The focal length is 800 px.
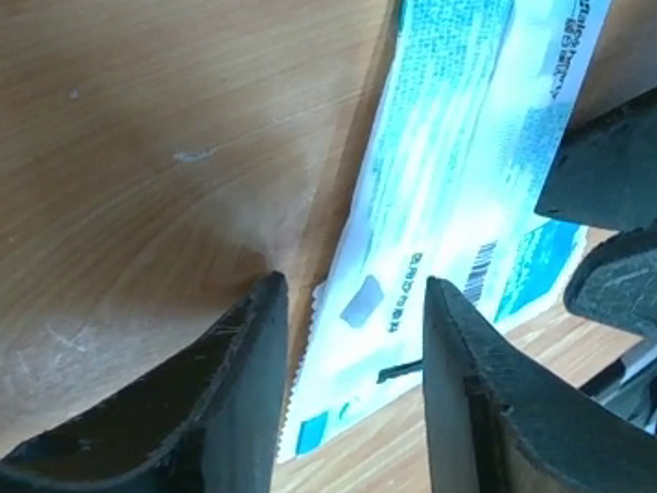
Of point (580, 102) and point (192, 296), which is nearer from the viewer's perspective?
point (192, 296)

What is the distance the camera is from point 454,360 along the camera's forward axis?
0.341 ft

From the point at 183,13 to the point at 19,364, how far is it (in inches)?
2.30

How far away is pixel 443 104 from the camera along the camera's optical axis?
0.15m

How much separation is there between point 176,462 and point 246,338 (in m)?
0.04

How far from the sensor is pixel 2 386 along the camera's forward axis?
4.83 inches

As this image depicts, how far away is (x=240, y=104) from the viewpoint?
117 mm

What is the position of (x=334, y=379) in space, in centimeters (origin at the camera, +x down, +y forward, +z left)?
(3.0, 18.5, -0.2)

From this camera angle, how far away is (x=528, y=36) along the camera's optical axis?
150 millimetres

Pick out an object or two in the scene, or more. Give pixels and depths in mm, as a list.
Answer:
- sachet (465, 146): 160 mm

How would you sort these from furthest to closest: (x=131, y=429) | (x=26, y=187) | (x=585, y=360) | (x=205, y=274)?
(x=585, y=360) > (x=205, y=274) > (x=26, y=187) > (x=131, y=429)

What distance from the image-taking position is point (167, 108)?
10.9cm

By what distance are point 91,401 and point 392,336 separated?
0.07 m

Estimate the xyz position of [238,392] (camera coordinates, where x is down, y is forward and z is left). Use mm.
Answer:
(16, 92, 10)

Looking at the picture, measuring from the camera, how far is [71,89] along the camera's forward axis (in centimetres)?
9.8

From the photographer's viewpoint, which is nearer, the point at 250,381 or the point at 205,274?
the point at 250,381

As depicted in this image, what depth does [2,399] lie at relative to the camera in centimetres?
12.4

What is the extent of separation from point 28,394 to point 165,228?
34mm
